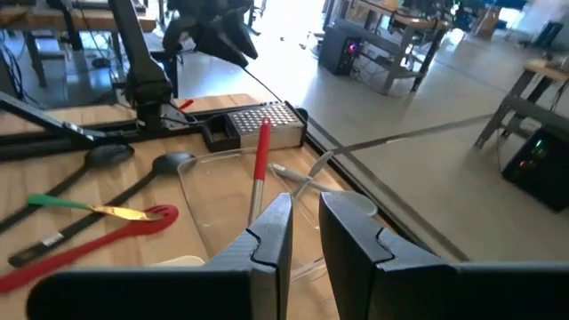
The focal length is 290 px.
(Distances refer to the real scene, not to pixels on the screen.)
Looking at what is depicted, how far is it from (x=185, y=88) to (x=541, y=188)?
3.15 metres

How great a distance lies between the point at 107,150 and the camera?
0.60 metres

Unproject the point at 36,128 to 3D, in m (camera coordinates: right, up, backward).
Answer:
(-0.541, 0.064, -0.627)

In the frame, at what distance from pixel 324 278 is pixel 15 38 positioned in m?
2.85

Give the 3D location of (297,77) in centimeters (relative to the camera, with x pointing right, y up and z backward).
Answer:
(16.6, 95.1, -344.4)

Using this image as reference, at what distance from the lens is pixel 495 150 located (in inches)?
109.82

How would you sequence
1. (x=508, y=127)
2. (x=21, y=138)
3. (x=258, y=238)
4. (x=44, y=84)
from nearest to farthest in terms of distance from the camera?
1. (x=258, y=238)
2. (x=21, y=138)
3. (x=44, y=84)
4. (x=508, y=127)

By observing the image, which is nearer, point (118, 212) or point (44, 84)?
point (118, 212)

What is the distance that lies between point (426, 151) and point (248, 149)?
7.627ft

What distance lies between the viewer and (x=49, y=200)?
490mm

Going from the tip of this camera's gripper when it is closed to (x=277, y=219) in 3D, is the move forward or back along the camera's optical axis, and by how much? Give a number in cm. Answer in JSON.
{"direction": "back", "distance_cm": 2.7}

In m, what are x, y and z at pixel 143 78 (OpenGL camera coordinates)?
(-0.289, 0.164, -0.595)

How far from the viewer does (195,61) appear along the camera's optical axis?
338.7 centimetres

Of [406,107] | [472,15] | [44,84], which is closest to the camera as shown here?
[44,84]

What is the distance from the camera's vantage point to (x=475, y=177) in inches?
94.04

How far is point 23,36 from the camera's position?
84.46 inches

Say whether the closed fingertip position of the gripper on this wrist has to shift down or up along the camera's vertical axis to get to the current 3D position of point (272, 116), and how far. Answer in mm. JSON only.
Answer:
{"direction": "up", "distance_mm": 122}

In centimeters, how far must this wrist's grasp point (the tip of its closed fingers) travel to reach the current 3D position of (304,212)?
48.4

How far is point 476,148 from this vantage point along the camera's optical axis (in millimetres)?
2761

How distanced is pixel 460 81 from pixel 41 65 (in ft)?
16.17

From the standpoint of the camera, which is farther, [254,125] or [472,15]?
[472,15]

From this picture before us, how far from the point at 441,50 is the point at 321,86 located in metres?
2.91

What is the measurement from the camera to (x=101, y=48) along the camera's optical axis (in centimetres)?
238.6

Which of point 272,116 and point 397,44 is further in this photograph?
point 397,44

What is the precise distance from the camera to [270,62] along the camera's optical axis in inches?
145.80

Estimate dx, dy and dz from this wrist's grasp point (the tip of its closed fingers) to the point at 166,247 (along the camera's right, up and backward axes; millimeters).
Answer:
(-201, -127, -361)

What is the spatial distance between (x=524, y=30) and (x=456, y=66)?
5.667ft
